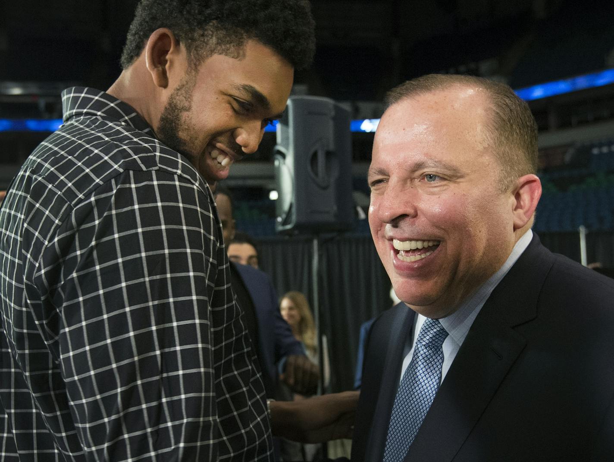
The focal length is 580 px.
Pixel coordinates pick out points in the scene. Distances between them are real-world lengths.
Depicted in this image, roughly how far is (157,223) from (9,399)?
1.38 feet

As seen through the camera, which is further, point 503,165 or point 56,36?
point 56,36

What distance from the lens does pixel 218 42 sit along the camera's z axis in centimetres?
112

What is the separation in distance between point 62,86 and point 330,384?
10.5 m

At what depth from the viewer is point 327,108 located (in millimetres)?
3738

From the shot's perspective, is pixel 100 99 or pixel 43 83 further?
pixel 43 83

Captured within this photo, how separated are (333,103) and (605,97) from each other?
11040 millimetres

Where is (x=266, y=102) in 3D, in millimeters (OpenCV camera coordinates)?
(-83, -260, 1170)

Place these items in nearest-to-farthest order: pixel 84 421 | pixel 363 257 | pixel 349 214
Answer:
1. pixel 84 421
2. pixel 349 214
3. pixel 363 257

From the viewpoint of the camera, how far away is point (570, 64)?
1316cm

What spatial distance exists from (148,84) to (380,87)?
14.6 metres

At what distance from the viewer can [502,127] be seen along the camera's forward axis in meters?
1.11

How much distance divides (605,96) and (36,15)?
41.8 ft

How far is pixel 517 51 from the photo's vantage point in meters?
14.0

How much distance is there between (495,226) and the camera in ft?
3.66

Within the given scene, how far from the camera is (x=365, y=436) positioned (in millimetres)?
1327

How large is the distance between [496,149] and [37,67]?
47.5ft

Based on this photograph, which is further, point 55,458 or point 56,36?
point 56,36

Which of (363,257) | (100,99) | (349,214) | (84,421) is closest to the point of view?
(84,421)

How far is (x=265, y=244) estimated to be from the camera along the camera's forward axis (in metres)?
7.92

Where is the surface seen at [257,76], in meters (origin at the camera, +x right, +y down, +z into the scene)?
(-0.10, -0.31, 1.14)

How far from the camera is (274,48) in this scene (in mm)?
1155

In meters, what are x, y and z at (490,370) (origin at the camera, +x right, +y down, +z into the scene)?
(0.34, 0.26, 1.06)
